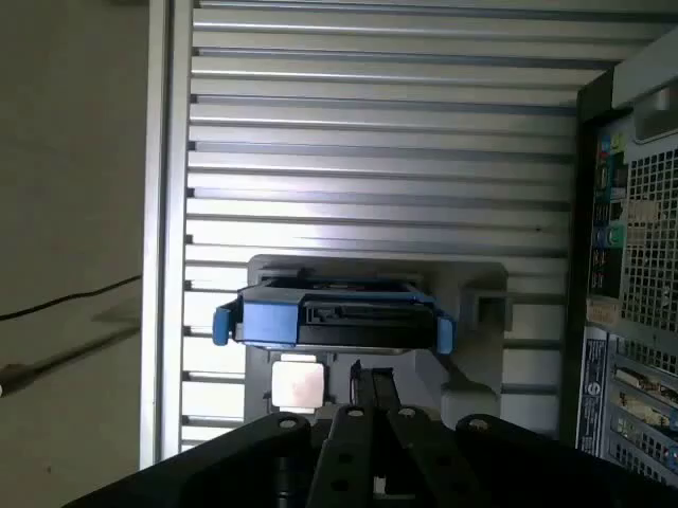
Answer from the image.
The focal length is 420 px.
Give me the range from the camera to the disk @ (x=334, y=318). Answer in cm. 20.3 cm
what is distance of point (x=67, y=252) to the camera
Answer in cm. 119.4 cm
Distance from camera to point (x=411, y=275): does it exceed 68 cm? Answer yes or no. no
